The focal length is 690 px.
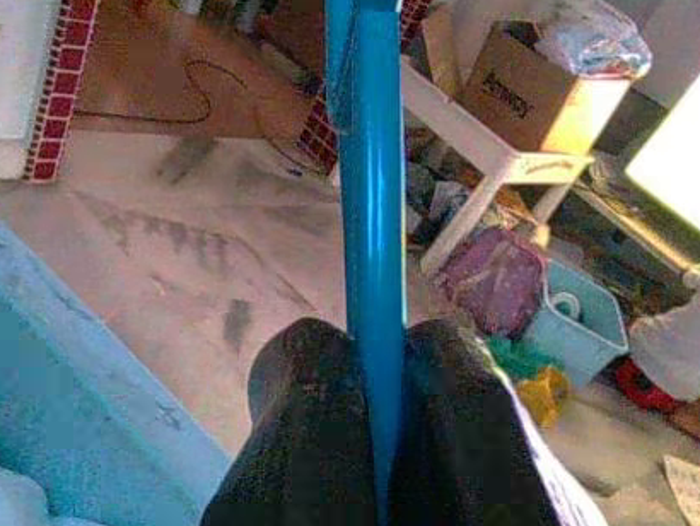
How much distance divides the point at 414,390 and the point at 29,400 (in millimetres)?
238

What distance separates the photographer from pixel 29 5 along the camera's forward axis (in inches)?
47.46

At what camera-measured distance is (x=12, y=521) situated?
0.219m

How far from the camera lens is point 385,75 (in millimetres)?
91

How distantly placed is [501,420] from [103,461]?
8.75 inches

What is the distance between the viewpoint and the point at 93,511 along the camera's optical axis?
258 mm

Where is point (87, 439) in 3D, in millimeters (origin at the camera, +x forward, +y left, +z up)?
(255, 101, -68)

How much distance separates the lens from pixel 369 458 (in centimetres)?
7.0

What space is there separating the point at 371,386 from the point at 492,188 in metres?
1.713

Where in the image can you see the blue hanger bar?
(371,192)

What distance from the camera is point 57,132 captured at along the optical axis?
136.6 centimetres

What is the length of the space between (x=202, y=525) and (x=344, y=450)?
16mm

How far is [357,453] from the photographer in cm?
6.8

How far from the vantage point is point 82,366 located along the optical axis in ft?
0.853

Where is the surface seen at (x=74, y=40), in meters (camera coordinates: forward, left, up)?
(1.274, 0.511, 0.412)
